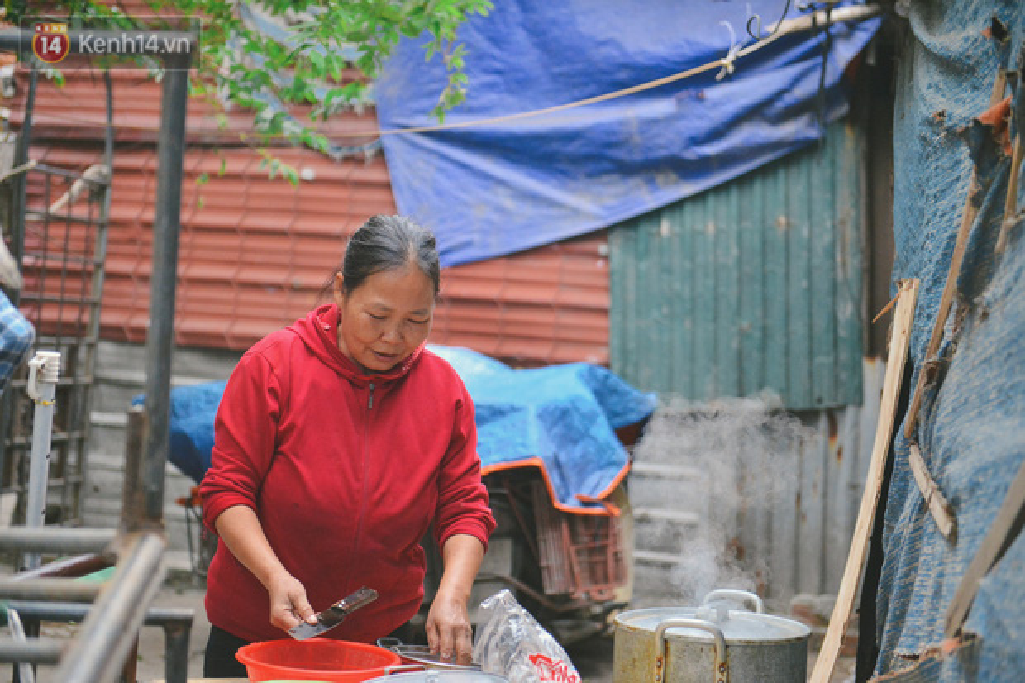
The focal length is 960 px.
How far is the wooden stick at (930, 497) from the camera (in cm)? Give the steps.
Endpoints: (909, 446), (956, 540)
Actual size: about 24.8 cm
Apparent size = sqrt((956 - 909)^2 + (540 - 446)^2) = 105 px
Depth = focal length * actual size / apparent size = 960 * 24.8 / 105 = 226.7 cm
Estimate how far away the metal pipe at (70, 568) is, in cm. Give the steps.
Endpoints: (16, 576), (111, 560)
Actual size: about 20.8 cm
Apparent size = sqrt((111 - 16)^2 + (576 - 560)^2) = 96 px
Depth = focal length * actual size / apparent size = 960 * 20.8 / 96 = 208.0 cm
